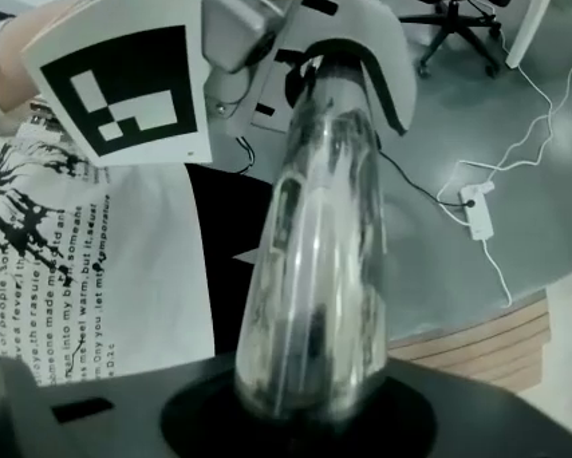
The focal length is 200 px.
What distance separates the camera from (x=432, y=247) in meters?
0.740

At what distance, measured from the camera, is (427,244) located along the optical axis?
0.749m

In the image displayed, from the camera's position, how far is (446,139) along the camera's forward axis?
72.7cm

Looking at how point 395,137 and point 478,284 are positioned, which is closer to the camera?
point 478,284

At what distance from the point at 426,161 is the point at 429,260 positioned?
44.3 cm

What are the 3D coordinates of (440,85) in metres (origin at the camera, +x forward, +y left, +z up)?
(0.743, -0.751, 0.744)

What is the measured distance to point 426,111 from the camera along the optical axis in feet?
2.545

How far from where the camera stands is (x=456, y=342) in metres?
0.718

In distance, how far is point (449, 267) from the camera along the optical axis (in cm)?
69.3

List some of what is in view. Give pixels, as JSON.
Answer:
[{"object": "wand", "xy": [315, 253]}]

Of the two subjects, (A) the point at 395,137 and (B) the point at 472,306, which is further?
(A) the point at 395,137

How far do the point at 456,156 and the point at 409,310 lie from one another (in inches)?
28.61

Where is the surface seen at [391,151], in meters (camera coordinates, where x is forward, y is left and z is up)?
(0.853, -0.488, 0.369)

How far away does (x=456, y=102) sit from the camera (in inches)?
27.72

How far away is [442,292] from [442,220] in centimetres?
31.3

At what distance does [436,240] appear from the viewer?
2.406ft

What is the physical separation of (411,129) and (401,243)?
0.544 m
